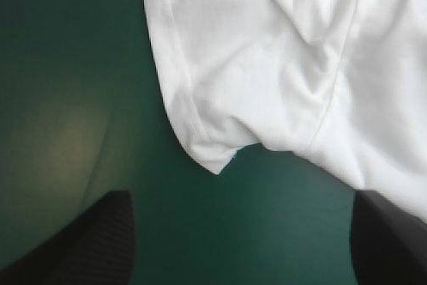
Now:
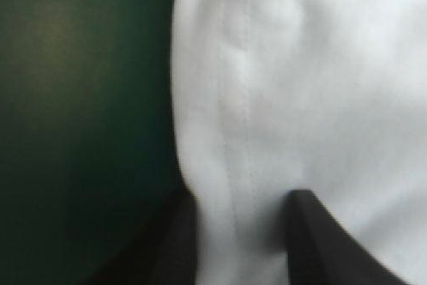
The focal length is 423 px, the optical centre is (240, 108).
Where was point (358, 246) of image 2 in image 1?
on the gripper
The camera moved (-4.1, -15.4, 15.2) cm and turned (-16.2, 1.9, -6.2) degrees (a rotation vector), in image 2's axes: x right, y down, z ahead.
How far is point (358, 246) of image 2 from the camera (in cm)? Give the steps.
Match in image 1: it moves with the camera, so can't triangulate
Depth ≈ 8.7 cm
